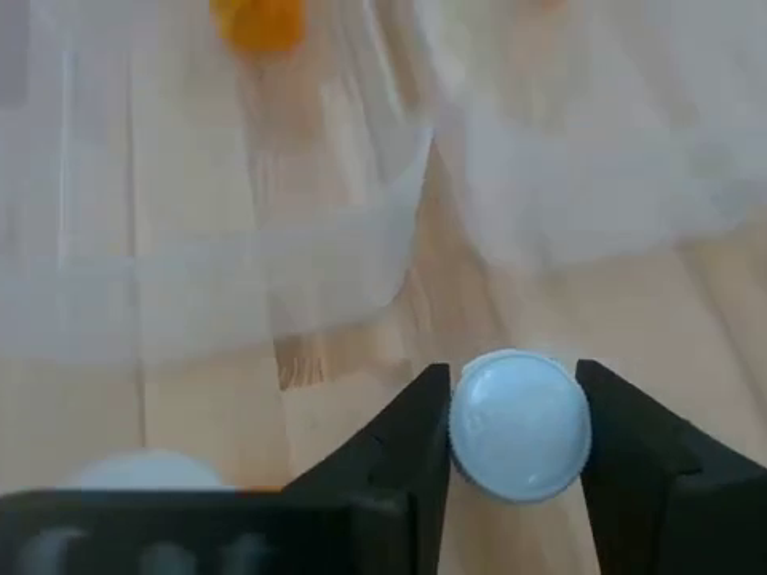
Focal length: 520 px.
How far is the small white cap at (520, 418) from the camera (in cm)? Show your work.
Physical size: about 2.5 cm
Edge pixels: (520, 352), (520, 502)
Apparent size = 502 - 352 = 150 px
Depth = focal length * physical size / apparent size = 520 * 2.5 / 150 = 8.7 cm
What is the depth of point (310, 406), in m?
0.17
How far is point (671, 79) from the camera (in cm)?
23.4
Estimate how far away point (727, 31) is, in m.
0.25
